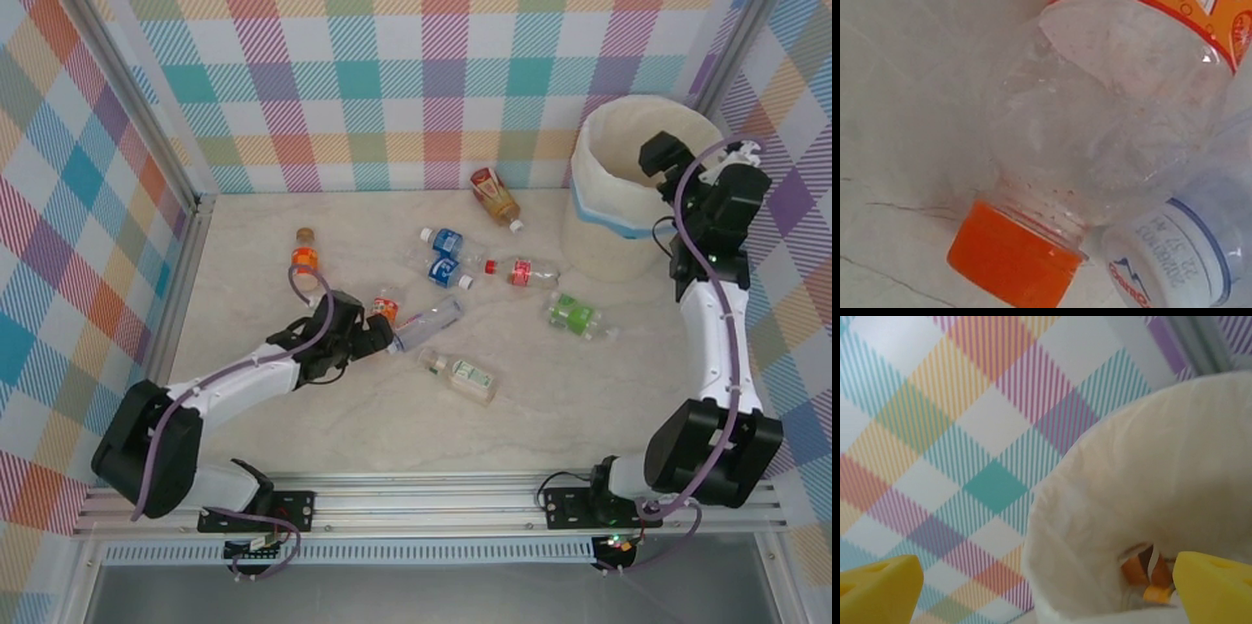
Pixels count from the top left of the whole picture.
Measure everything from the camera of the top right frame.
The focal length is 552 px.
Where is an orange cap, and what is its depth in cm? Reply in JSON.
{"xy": [1014, 258], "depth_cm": 12.3}
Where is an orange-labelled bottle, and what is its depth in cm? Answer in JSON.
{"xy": [1168, 8], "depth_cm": 12.1}
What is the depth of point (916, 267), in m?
0.153
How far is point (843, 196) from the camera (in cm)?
14.7
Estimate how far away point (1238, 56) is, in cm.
13.1
